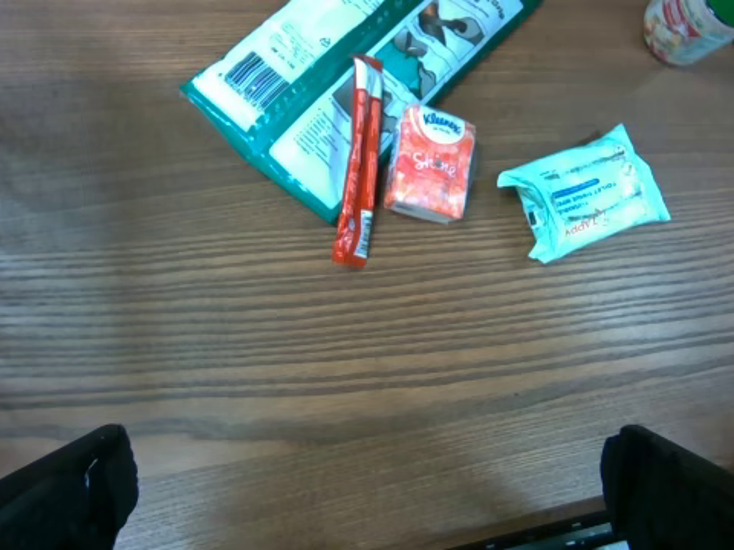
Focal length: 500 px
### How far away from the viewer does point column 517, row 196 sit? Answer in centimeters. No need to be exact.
38 cm

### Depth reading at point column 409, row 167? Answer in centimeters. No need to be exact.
34 cm

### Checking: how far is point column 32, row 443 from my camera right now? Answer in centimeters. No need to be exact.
31 cm

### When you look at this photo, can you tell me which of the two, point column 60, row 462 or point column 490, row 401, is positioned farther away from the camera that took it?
Point column 490, row 401

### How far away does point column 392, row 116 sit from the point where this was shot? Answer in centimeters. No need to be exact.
36 cm

